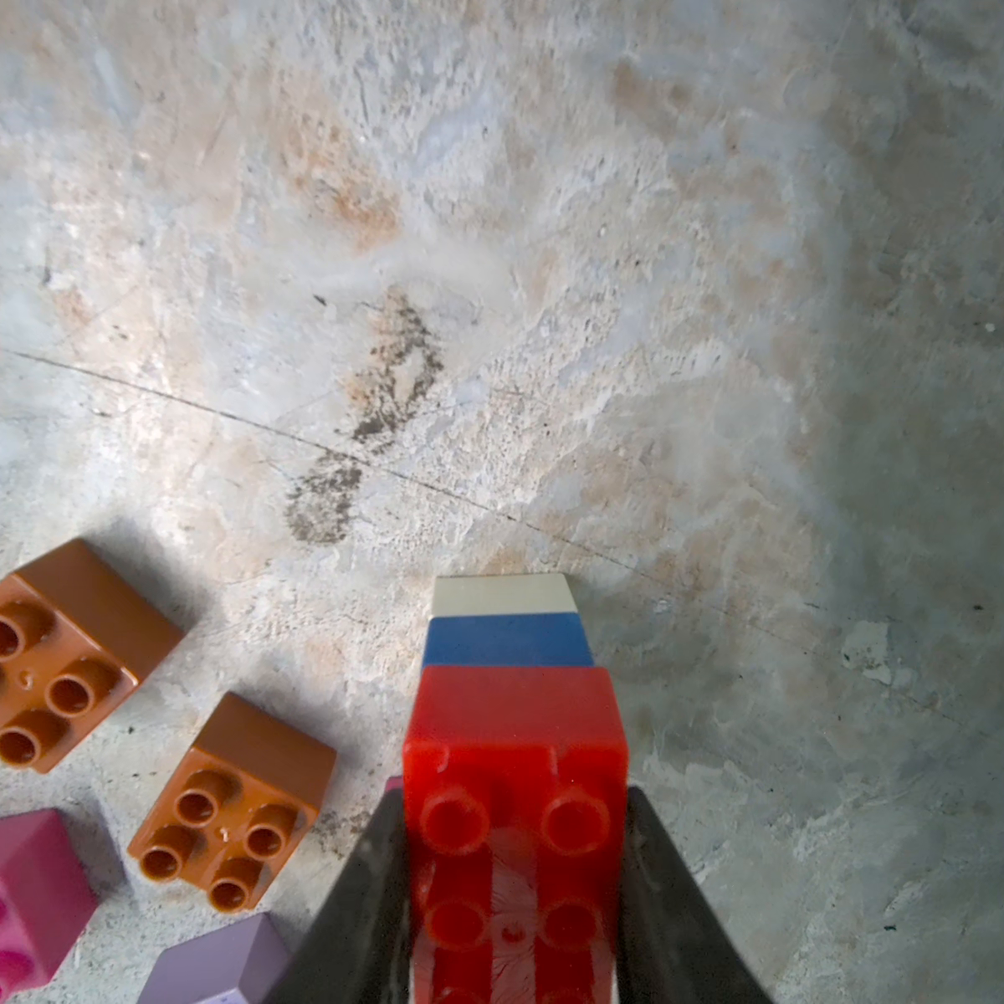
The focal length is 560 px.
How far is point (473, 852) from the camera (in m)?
0.078
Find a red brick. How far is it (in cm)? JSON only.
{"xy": [514, 765], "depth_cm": 7.6}
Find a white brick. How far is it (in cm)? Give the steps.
Pixel: (503, 592)
Edge pixels: (433, 598), (571, 592)
Size in pixels = √((571 − 433)² + (598 − 592)²) = 138 px
True size ≈ 3.0 cm
Distance = focal length × true size ÷ size in pixels = 560 × 3.0 ÷ 138 = 12.2 cm
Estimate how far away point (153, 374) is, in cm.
11.9
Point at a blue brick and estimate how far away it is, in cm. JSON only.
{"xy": [505, 642], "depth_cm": 10.4}
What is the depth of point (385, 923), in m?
0.072
